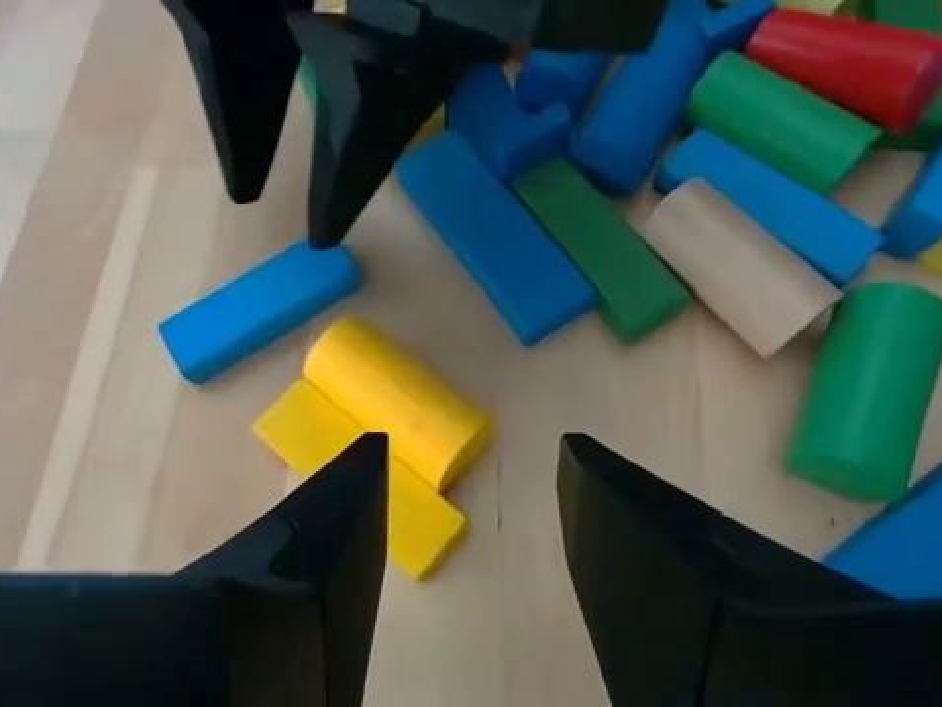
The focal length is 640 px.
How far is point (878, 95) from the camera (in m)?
0.213
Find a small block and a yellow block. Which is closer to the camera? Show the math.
Small block: pixel (305, 277), depth: about 23.7 cm
Yellow block: pixel (305, 429), depth: about 21.0 cm
Compare the depths: 21.0 < 23.7
Closer: yellow block
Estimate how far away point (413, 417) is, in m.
0.196
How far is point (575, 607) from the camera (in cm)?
19.6
